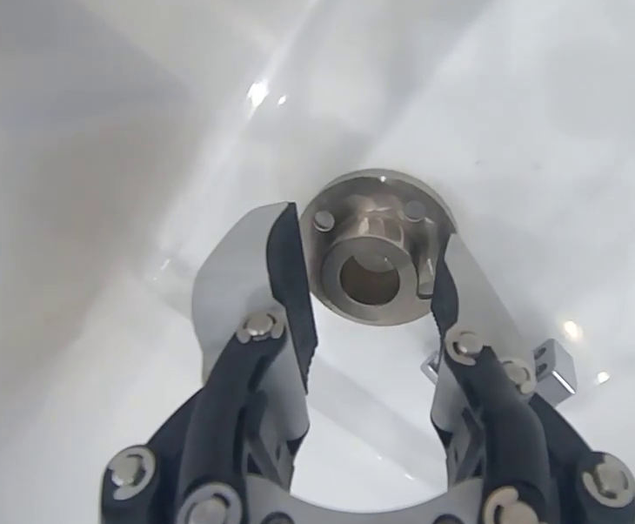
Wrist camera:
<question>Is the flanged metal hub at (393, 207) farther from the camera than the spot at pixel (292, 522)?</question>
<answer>yes</answer>
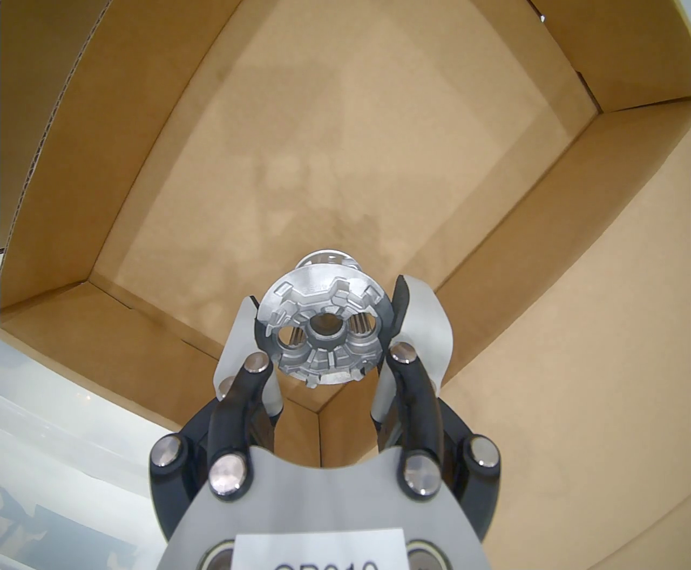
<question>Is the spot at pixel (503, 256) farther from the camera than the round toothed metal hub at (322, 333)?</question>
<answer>yes</answer>
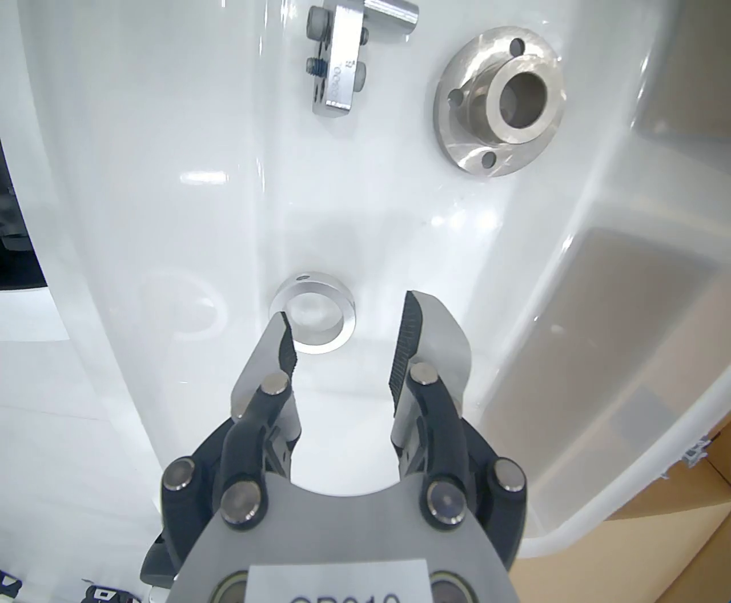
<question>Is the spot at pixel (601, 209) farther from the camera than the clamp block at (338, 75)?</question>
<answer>yes</answer>
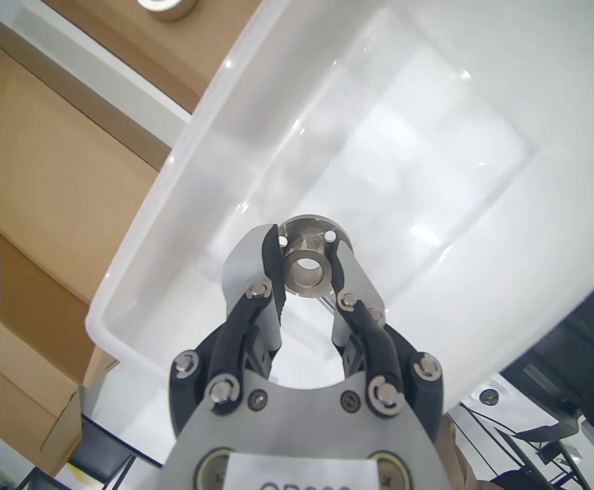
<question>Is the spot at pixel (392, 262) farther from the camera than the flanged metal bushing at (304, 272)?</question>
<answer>yes</answer>
